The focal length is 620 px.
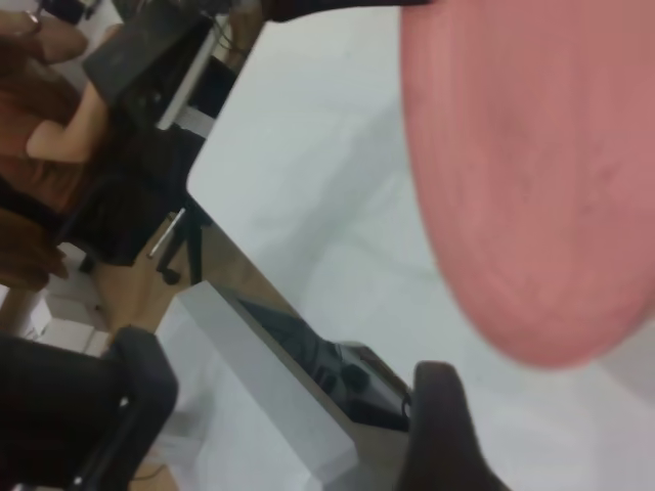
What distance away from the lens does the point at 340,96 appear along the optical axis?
0.608 meters

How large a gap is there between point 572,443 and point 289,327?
4.229ft

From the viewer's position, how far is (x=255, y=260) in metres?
0.639

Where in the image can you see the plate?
(532, 165)

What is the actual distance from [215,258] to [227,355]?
4.072 ft

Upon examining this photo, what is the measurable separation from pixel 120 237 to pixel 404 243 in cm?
183.9

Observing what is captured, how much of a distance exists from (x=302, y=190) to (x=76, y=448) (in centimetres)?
30.1

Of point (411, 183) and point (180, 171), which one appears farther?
point (180, 171)

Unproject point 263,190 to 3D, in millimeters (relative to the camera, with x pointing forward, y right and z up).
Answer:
(668, -63, 65)

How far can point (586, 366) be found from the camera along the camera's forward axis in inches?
13.61

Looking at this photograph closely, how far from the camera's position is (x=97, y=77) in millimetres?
1390

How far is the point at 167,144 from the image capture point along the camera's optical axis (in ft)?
6.301

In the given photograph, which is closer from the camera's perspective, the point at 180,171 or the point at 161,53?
the point at 161,53

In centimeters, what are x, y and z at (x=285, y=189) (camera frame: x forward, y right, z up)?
(63.5, -3.8, 6.2)

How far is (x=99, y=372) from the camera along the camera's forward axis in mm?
474

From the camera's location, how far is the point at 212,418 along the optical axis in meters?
1.249

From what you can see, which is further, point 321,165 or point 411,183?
point 321,165

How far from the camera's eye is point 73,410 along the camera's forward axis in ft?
1.455
